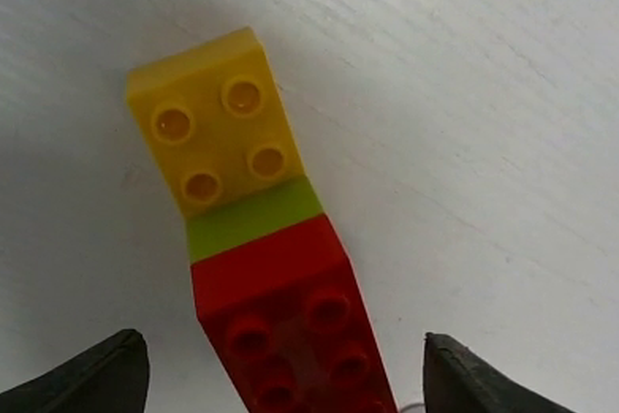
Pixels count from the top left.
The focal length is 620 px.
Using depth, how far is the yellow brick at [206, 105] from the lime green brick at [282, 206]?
2.8 cm
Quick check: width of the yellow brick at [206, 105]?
3.0 cm
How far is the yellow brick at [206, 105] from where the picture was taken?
13.4 cm
